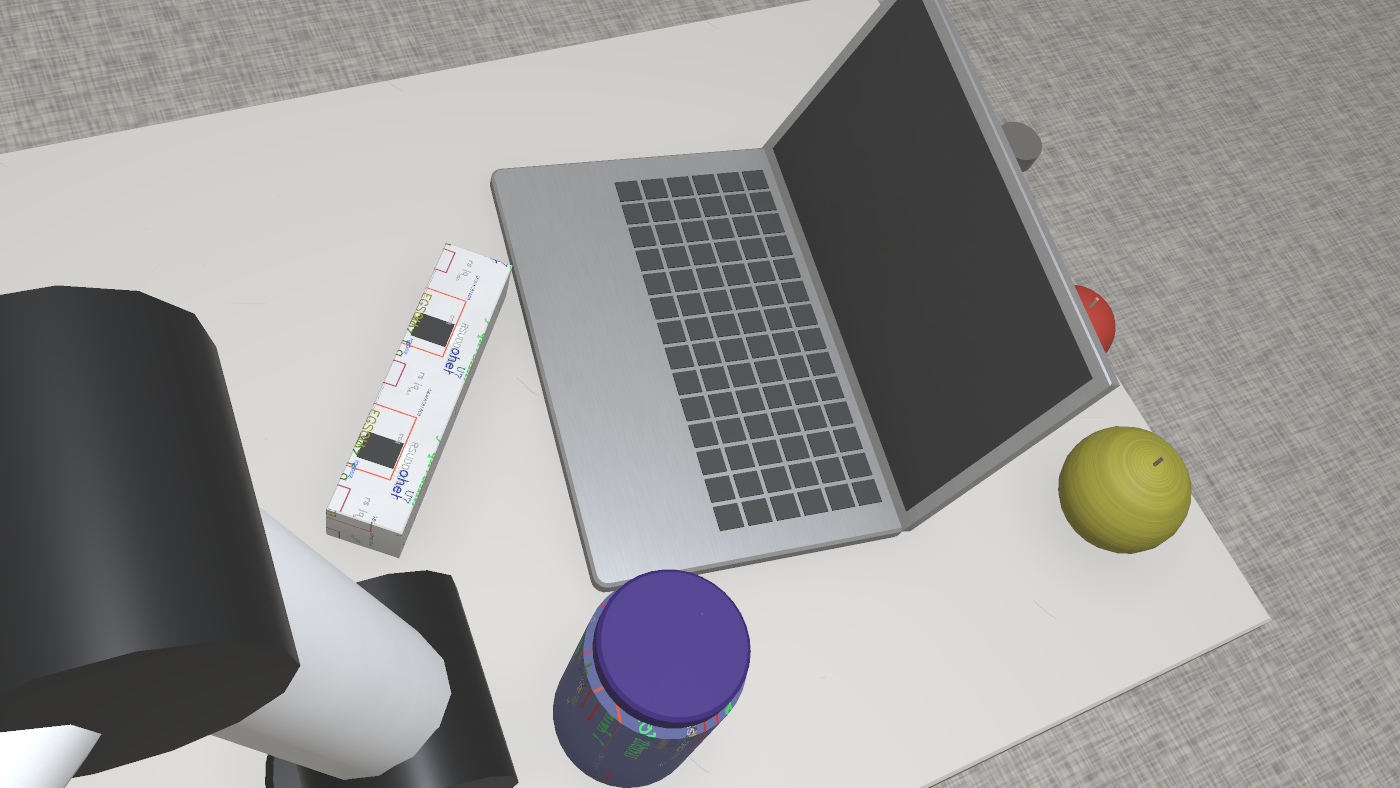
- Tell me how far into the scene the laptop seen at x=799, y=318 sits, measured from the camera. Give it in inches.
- 35.5 inches.
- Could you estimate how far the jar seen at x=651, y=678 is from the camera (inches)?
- 24.9 inches.
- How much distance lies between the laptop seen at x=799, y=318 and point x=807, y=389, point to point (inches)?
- 2.2 inches.
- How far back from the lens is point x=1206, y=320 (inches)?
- 89.0 inches.
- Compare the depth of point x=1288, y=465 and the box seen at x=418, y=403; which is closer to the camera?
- The box seen at x=418, y=403.
